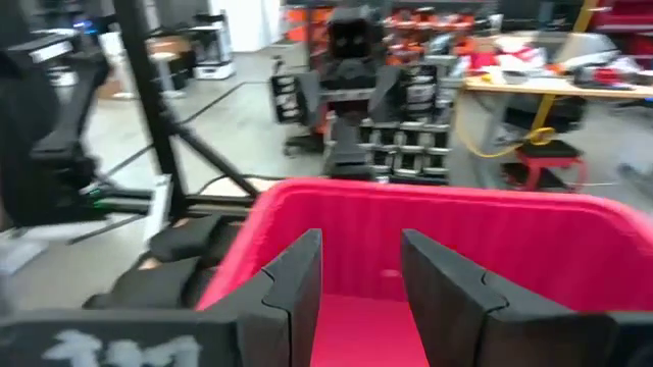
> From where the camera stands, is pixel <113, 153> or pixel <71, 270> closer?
pixel <71, 270>
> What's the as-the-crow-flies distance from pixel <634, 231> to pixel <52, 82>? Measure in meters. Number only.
2.19
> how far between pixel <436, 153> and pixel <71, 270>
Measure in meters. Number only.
2.31
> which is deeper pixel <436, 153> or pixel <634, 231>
pixel <436, 153>
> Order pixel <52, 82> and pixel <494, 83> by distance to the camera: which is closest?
pixel <52, 82>
